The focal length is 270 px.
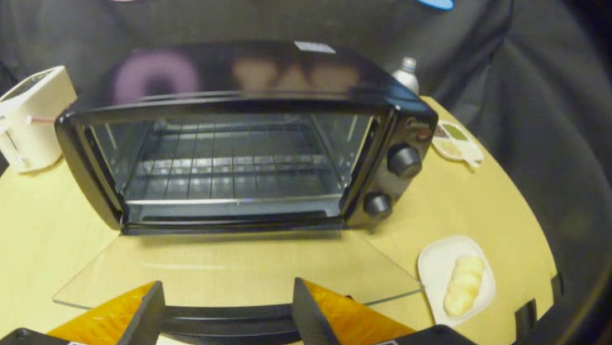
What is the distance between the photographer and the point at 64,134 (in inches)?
5.91

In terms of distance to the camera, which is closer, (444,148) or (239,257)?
(239,257)

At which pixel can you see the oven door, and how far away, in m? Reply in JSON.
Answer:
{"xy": [239, 272], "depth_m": 0.278}

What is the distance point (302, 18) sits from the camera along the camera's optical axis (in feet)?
1.835

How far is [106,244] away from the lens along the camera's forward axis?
0.259 metres

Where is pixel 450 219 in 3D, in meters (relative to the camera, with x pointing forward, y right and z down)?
(0.412, 0.254, 0.085)

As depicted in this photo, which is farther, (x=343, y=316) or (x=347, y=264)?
(x=347, y=264)

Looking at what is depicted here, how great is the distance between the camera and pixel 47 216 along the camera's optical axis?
0.259m

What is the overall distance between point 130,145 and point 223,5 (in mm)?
474

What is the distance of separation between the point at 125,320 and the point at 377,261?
0.304m

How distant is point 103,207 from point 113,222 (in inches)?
1.19

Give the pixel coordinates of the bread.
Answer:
(462,285)

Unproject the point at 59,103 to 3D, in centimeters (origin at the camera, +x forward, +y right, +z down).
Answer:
(33.3, -44.3, -16.3)

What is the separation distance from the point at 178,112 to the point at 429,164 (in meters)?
0.492

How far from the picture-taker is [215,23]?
527 millimetres

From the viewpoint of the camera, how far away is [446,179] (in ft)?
1.618

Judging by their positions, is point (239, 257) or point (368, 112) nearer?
point (368, 112)

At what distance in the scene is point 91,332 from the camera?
61 mm

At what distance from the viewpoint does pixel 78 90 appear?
0.536 metres

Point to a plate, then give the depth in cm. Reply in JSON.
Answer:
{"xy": [434, 264], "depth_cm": 32.8}
